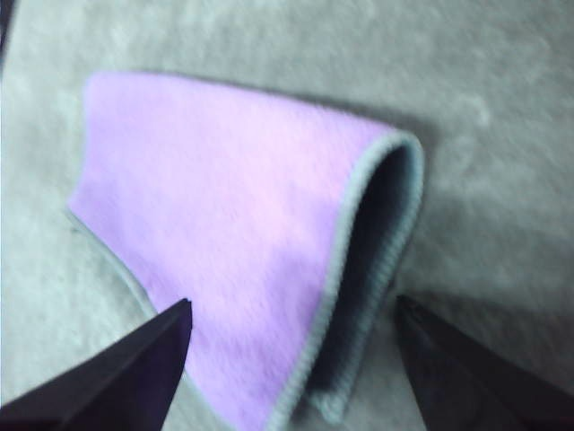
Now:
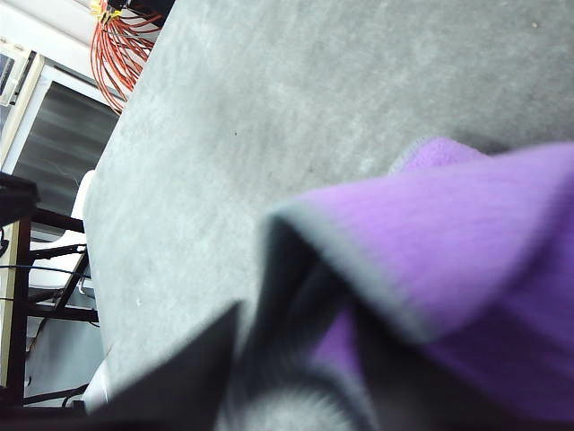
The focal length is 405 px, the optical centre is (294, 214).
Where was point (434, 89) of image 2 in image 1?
[122, 56]
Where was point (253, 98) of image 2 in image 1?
[50, 109]
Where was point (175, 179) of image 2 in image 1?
[13, 195]
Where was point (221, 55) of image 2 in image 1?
[32, 92]
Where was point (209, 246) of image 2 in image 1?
[36, 223]
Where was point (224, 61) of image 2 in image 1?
[34, 95]
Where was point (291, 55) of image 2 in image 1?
[66, 70]
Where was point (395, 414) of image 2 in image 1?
on the gripper
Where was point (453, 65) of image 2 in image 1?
[127, 39]
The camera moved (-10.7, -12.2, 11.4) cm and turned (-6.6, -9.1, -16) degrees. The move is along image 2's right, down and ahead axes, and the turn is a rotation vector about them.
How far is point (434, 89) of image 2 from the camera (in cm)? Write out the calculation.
Same point in image 1: (122, 56)
Lens distortion: small
Corrected for the turn = (122, 56) rotated by (6.6, 9.1, 16) degrees = (242, -25)
Shift in x = 242 - 434 = -192 px
Pixels from centre = 242 - 294 = -52 px
Depth = (focal length * move right - pixels from centre * move ahead) / shift = (405 * (-10.7) - (-52) * 11.4) / (-192) = (-4333.5 - (-592.8)) / (-192) = -3740.7 / (-192) = 19.5 cm
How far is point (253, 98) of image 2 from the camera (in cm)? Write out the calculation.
Same point in image 1: (50, 109)
Lens distortion: small
Corrected for the turn = (50, 109) rotated by (6.6, 9.1, 16) degrees = (164, 14)
Shift in x = 164 - 253 = -89 px
Pixels from centre = 164 - 294 = -130 px
Depth = (focal length * move right - pixels from centre * move ahead) / shift = (405 * (-10.7) - (-130) * 11.4) / (-89) = (-4333.5 - (-1482)) / (-89) = -2851.5 / (-89) = 32.0 cm
